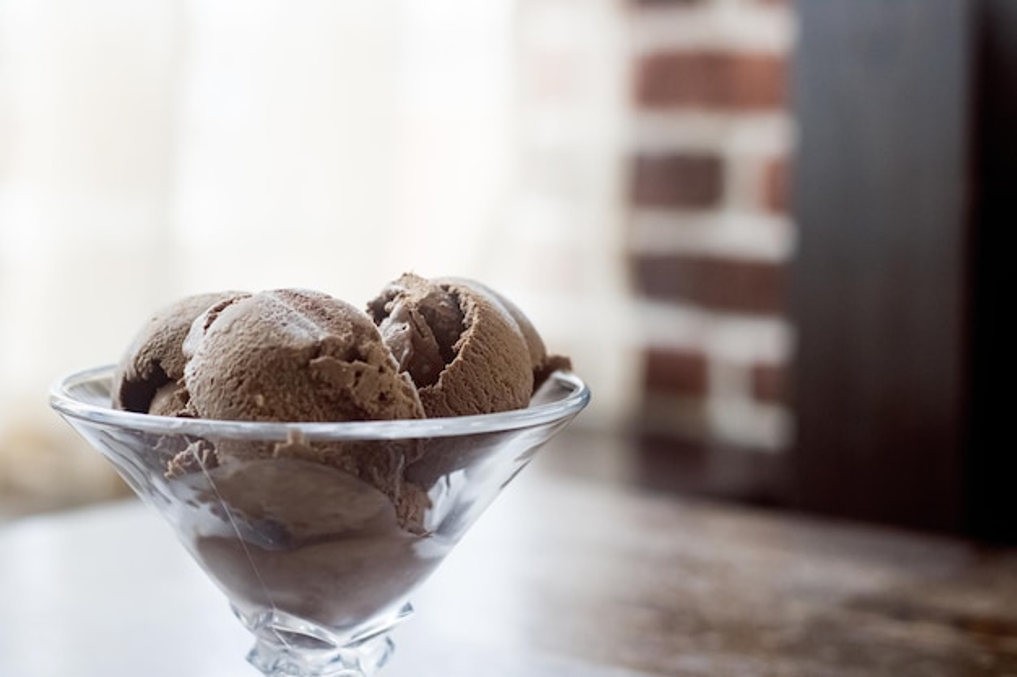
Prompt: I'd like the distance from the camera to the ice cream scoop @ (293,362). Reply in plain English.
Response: By my estimate, the ice cream scoop @ (293,362) is 0.476 metres from the camera.

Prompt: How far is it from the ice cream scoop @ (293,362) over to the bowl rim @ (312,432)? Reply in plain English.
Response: The distance separating the ice cream scoop @ (293,362) and the bowl rim @ (312,432) is roughly 0.029 metres.

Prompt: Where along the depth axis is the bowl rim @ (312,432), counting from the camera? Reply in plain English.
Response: The bowl rim @ (312,432) has a depth from the camera of 0.452 metres.

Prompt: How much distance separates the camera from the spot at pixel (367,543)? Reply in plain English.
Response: The distance from the camera to the spot at pixel (367,543) comes out to 0.472 metres.

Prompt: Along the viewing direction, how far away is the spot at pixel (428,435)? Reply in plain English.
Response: By my estimate, the spot at pixel (428,435) is 0.460 metres from the camera.

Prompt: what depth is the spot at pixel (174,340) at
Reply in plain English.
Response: The camera is separated from the spot at pixel (174,340) by 0.510 metres.

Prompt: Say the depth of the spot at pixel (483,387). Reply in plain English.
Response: The spot at pixel (483,387) is at a depth of 0.501 metres.

